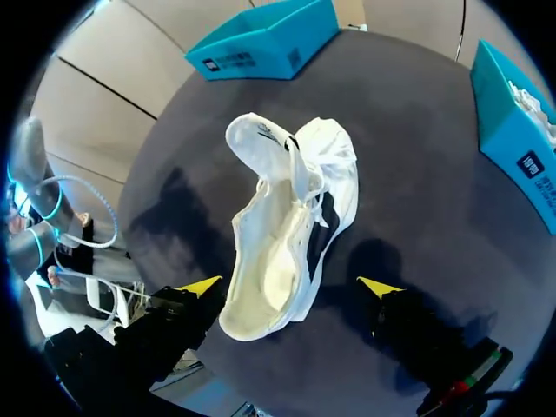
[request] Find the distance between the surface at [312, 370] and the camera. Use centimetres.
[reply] It's 20.6 centimetres away.
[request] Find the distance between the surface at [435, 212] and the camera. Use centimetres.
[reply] It's 19.7 centimetres away.
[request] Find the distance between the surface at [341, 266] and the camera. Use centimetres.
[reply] It's 23.0 centimetres away.
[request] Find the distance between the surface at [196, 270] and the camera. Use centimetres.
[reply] It's 30.9 centimetres away.
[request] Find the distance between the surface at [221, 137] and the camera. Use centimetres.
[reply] It's 35.5 centimetres away.
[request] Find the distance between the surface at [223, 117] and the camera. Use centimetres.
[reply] It's 37.0 centimetres away.
